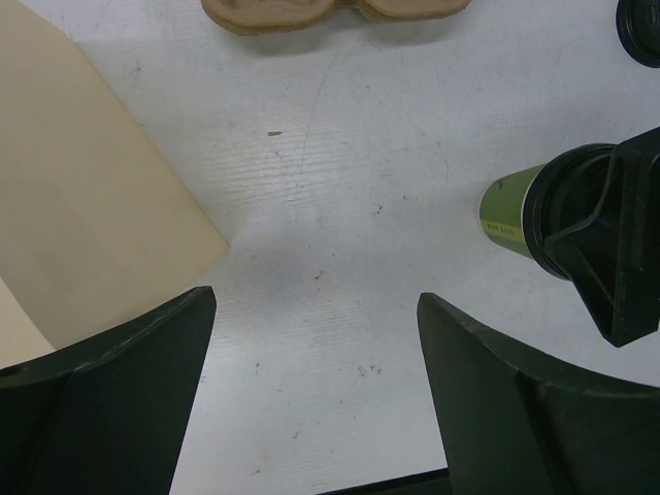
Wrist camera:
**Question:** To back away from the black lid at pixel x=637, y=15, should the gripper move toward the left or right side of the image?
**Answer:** left

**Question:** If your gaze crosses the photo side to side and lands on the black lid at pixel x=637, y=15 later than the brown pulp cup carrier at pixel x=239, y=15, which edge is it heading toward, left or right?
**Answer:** right

